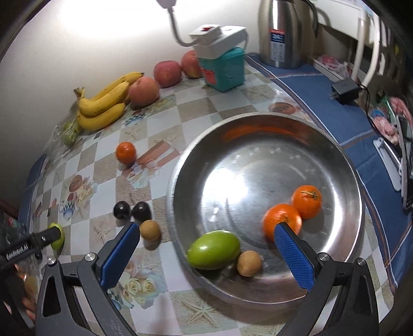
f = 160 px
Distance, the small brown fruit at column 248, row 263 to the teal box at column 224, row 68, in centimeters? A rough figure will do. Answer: About 31 cm.
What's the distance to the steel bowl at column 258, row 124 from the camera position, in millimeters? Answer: About 208 mm.
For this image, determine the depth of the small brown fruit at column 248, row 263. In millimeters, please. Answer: About 130 mm.
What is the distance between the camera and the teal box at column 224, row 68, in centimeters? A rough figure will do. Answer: About 24 cm.
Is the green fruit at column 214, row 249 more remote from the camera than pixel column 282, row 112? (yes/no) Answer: No.
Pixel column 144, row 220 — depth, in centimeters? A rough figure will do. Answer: About 18 cm.
